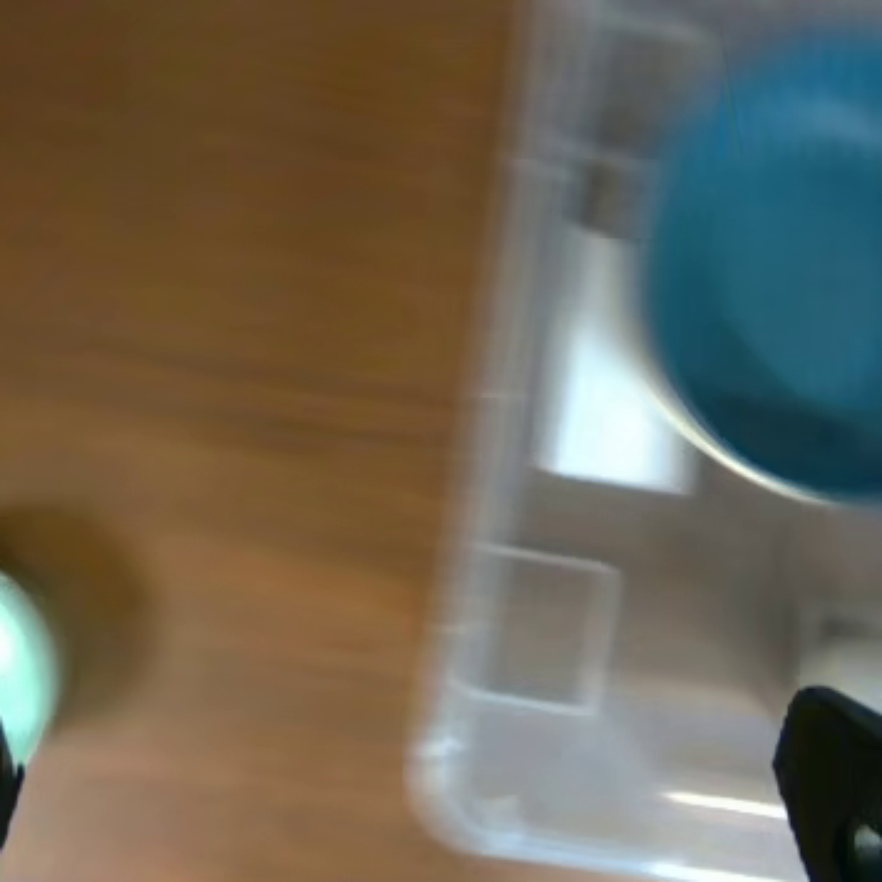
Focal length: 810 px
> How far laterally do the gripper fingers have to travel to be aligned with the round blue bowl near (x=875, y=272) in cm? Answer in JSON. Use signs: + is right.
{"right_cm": 21.1}
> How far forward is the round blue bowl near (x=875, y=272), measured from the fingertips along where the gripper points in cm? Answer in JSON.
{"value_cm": 28.8}
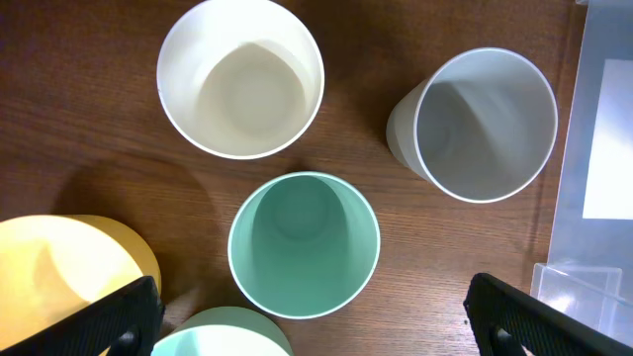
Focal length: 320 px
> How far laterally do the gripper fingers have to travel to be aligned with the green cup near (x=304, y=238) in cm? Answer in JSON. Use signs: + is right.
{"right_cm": -0.9}
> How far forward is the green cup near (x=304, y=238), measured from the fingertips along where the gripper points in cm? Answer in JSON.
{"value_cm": 12.9}
